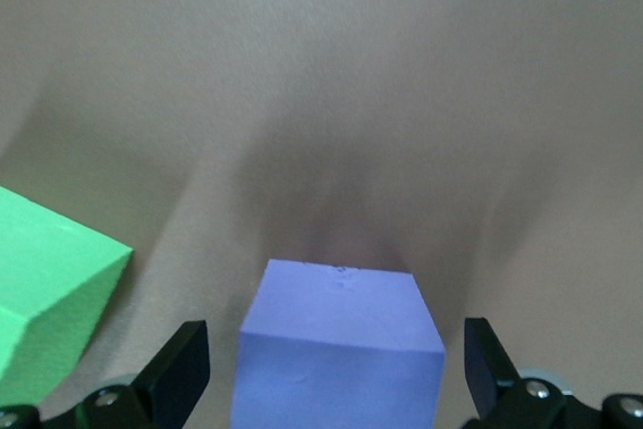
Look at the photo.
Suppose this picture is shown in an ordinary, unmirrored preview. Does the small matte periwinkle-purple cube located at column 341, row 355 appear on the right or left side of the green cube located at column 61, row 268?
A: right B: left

A: right

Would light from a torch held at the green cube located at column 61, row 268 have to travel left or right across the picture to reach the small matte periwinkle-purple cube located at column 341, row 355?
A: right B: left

A: right

